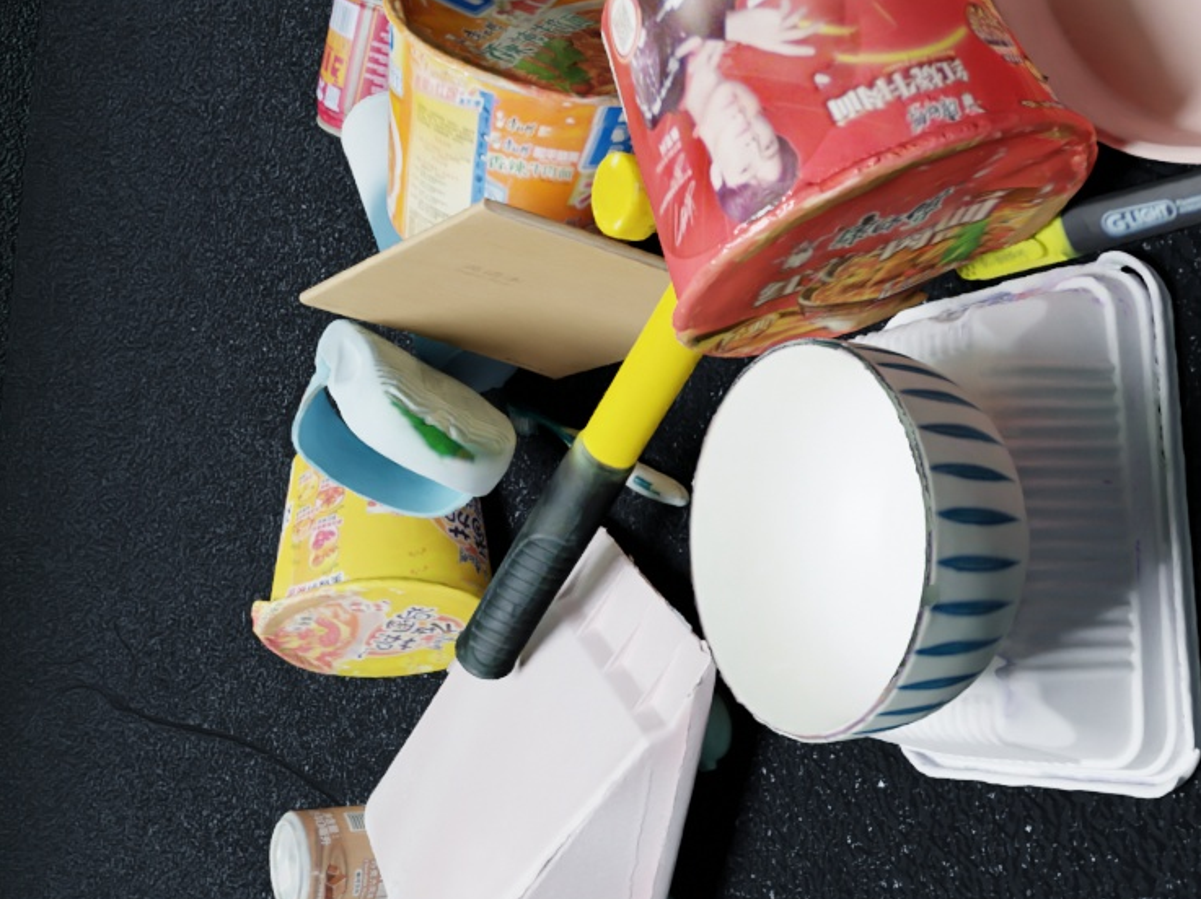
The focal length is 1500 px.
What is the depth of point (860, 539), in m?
0.412
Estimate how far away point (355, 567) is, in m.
0.811
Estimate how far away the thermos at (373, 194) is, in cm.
89.4
